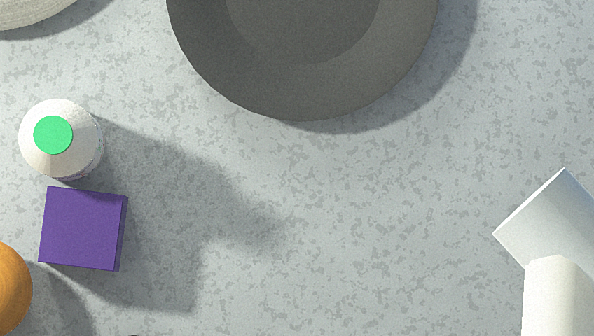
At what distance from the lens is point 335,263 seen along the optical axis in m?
2.258

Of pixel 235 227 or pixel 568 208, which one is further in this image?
pixel 235 227

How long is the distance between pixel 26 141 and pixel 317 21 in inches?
10.72

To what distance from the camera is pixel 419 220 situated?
2.259 meters

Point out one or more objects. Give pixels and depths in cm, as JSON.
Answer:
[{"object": "bottle", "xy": [61, 140], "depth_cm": 211.8}]

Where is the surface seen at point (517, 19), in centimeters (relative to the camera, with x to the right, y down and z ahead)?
(18.1, -12.2, 226.6)

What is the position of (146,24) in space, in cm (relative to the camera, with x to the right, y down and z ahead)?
(-12.3, -11.8, 226.5)

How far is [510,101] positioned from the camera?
89.11 inches

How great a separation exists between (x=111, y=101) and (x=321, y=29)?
182mm

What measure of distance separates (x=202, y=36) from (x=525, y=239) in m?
0.562

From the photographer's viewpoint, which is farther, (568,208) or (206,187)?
(206,187)

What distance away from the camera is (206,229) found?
225.8 centimetres

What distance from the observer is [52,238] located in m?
2.196

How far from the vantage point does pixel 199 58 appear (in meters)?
2.243

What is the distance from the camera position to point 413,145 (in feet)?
7.421

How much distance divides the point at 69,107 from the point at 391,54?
0.902 ft

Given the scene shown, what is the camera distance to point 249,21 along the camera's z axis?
226.2 cm
